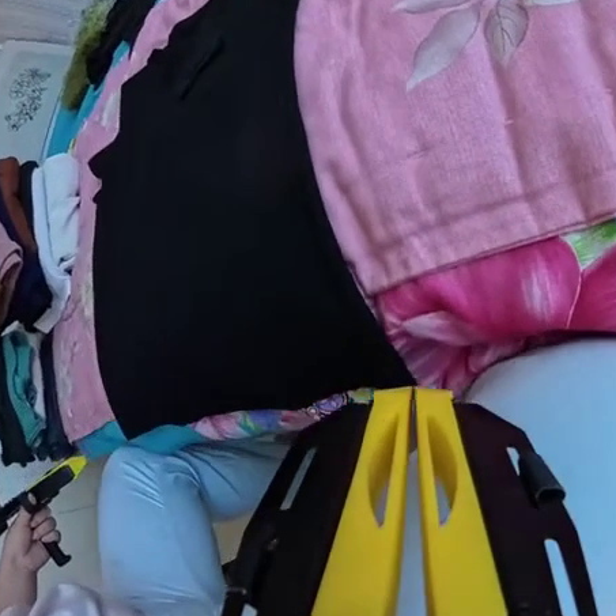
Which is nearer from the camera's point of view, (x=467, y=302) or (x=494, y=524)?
(x=494, y=524)

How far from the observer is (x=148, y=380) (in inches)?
16.19

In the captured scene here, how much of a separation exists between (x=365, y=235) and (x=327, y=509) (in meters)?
0.154

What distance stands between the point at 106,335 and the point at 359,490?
19.28 inches

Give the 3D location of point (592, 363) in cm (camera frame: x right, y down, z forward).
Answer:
(12.1, 1.9, 13.1)

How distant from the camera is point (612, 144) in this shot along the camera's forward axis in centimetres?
11.9

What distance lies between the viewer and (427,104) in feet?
0.575

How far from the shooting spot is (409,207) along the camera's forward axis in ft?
0.592

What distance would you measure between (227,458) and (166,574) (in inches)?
10.32

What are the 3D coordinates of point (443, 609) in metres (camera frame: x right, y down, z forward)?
(0.020, 0.050, 0.047)

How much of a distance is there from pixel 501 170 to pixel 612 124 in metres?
0.054

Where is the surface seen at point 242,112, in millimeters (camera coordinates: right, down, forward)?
(-55, -149, 280)

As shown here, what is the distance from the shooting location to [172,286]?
35.5 cm

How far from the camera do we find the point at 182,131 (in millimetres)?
357

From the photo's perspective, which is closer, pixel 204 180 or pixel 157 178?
pixel 204 180

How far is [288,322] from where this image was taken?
25.7cm

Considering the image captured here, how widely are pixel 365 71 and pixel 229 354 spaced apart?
8.80 inches

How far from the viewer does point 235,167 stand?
0.284m

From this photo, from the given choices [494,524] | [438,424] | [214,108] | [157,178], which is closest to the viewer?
[494,524]

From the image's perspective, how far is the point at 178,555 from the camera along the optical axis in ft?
1.257

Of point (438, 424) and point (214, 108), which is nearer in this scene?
point (438, 424)

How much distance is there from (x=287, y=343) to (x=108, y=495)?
1.418ft

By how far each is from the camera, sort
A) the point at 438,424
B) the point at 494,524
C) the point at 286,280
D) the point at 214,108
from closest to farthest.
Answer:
the point at 494,524, the point at 438,424, the point at 286,280, the point at 214,108
